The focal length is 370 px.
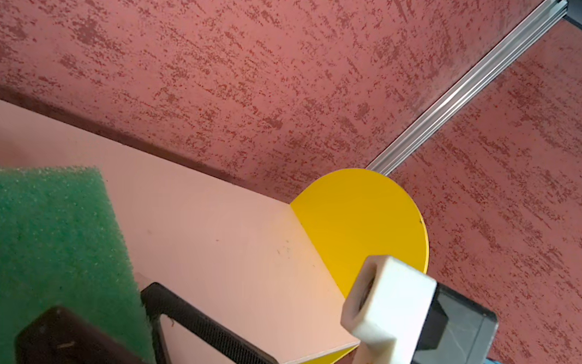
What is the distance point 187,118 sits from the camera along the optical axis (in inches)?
18.76

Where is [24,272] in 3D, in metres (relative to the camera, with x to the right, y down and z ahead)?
(-0.115, 0.037, 0.151)

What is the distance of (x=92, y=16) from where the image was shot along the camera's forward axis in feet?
1.11

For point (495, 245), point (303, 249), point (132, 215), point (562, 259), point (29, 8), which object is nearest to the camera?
point (132, 215)

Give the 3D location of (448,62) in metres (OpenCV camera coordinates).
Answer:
(0.288, -0.203, 0.711)

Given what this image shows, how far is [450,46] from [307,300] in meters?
0.51

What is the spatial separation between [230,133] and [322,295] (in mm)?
254

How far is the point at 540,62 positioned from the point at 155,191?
768 mm

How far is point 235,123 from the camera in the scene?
529mm

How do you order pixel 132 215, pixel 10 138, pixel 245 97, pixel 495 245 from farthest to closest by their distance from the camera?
pixel 495 245 → pixel 245 97 → pixel 132 215 → pixel 10 138

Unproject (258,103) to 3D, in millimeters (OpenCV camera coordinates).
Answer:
(-48, -102, 524)

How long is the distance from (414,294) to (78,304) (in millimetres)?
142

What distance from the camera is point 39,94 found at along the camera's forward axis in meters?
0.36

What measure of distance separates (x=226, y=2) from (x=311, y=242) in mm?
293

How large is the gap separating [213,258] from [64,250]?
0.14 m

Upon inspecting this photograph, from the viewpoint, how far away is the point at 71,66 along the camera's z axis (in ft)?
1.18

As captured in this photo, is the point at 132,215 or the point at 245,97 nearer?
the point at 132,215

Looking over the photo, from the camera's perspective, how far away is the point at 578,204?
66.2cm

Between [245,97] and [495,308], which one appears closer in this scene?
[245,97]

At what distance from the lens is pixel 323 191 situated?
0.51 metres

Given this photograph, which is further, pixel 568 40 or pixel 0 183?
pixel 568 40

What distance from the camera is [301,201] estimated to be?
0.53m

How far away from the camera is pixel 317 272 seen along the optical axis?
45.6cm
